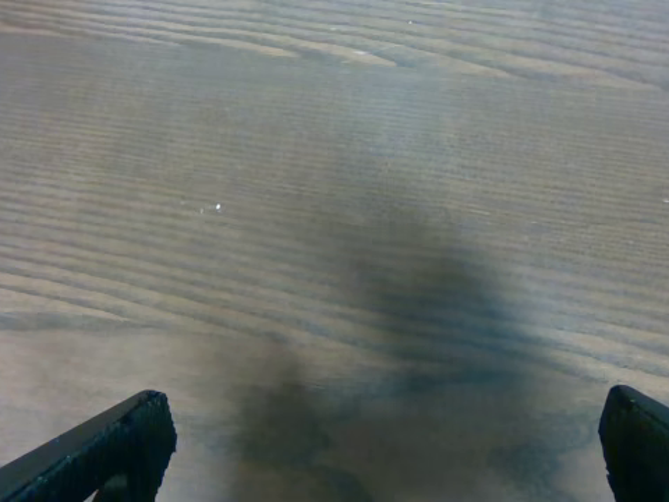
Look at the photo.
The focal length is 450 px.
Q: Point 59,221 is how far from the camera? Roughly is fine.
A: ~23 cm.
Q: How far into the scene is point 94,101, counting from the camera? Roughly is fine.
A: ~28 cm.
Q: Of point 18,69 and point 605,258, which one is farther from the camera?
A: Point 18,69.
Q: Which one is more distant from the lens: point 229,428 or point 50,218?
A: Point 50,218.
Q: how far between point 94,101 and point 18,69
Roughly is fine.
A: ~6 cm.
Q: How far into the scene is point 297,41, counting from the camera? Roughly is fine.
A: ~29 cm.
Q: Distance between point 50,218 and point 297,41 please
Roughly is fine.
A: ~18 cm.
